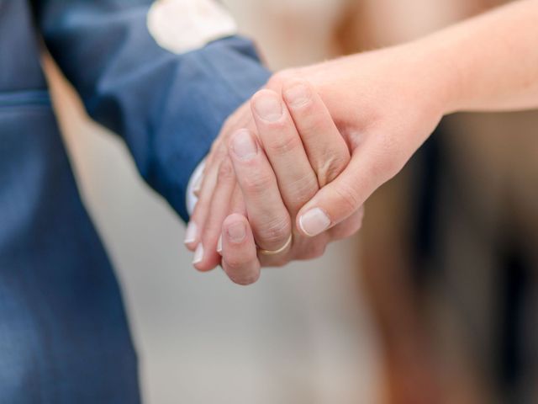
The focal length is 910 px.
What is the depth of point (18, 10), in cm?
57.0
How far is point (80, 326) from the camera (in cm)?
53.6
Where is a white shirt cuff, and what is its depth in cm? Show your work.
Pixel: (194, 186)
Edges: (188, 215), (204, 158)
Span in pixels = sqrt((204 - 188)^2 + (215 - 158)^2) = 59 px
True span: about 3.5 cm
Depth = focal length * true span / span in pixels = 910 * 3.5 / 59 = 54.0 cm
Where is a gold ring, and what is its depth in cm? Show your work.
Pixel: (279, 249)
Edges: (261, 254), (292, 239)
Span in pixels = sqrt((292 - 261)^2 + (254 - 239)^2) = 34 px
True span: about 1.9 cm
Depth = focal length * true span / span in pixels = 910 * 1.9 / 34 = 50.9 cm
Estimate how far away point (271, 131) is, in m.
0.465
